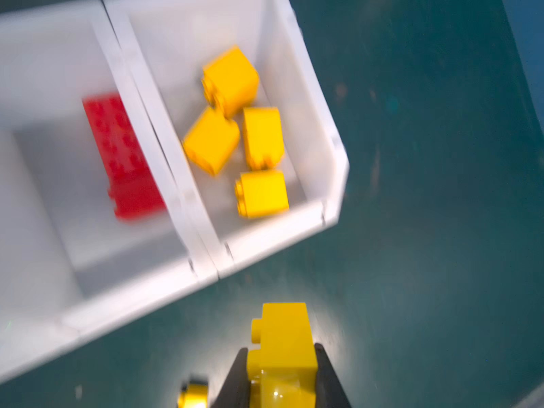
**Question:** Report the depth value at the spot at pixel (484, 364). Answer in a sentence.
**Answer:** The distance from the camera to the spot at pixel (484, 364) is 26.2 centimeters.

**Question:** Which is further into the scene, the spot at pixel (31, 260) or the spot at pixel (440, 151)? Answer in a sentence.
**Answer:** Checking the spot at pixel (31, 260) against the spot at pixel (440, 151), the farther from the camera turns out to be the spot at pixel (440, 151).

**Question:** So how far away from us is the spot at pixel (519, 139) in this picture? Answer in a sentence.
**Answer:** The spot at pixel (519, 139) is at a depth of 30.4 centimeters.

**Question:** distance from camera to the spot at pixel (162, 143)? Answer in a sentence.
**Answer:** Measured from the camera, the spot at pixel (162, 143) is 14.7 centimeters away.

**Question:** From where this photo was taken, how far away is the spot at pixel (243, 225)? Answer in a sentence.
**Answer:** The spot at pixel (243, 225) appears at a camera distance of 22.6 centimeters.

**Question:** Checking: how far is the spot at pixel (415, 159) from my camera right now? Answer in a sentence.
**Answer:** From the lens, the spot at pixel (415, 159) is about 27.2 centimeters away.

